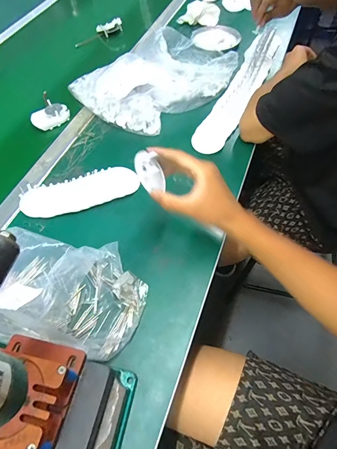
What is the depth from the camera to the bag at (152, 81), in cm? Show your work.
Edges: (110, 124), (232, 50)
Actual size parallel to the image plane ~ 32.0 cm
Size in pixels = sqrt((232 - 110)**2 + (124 - 50)**2) = 143 px
Focal length ~ 310 px
Distance from the camera = focal length * actual size / size in pixels = 310 * 32.0 / 143 = 69.4 cm
